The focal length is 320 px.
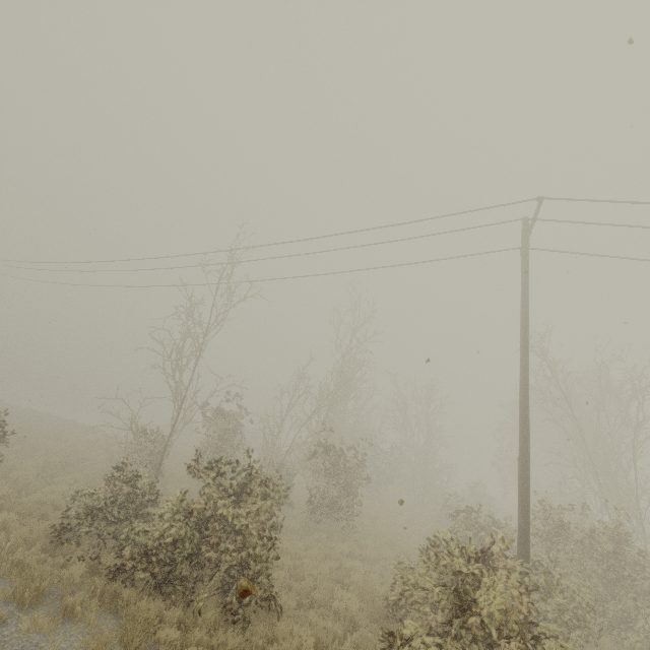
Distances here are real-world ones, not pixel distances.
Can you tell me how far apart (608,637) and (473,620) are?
8107 mm

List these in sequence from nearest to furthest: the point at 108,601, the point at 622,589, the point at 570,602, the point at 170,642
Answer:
the point at 170,642 → the point at 108,601 → the point at 570,602 → the point at 622,589

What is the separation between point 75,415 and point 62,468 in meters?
34.8

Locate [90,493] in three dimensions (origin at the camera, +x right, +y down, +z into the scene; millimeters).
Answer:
(-6348, 4558, 8812)

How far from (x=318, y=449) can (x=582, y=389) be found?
28923mm

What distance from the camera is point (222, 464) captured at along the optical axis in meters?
8.48

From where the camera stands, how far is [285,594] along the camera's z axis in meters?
8.78

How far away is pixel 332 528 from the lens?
46.1 feet

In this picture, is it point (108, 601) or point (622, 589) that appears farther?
point (622, 589)

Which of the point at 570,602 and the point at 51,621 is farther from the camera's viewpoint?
the point at 570,602

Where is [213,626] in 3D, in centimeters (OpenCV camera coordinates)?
(-234, 633, 683)

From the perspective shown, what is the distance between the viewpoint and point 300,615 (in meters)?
7.64

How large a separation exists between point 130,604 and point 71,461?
46.9 ft

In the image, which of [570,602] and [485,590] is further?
[570,602]

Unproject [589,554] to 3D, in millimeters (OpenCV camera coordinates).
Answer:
(8268, 7157, 10156)

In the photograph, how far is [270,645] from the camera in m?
6.45

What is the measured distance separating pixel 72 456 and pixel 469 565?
21.0 meters

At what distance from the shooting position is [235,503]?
8258 mm

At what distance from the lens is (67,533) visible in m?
9.56

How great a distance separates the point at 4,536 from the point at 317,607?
798 cm

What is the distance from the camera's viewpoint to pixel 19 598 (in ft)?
20.8

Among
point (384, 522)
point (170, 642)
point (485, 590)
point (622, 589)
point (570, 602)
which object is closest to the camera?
point (485, 590)
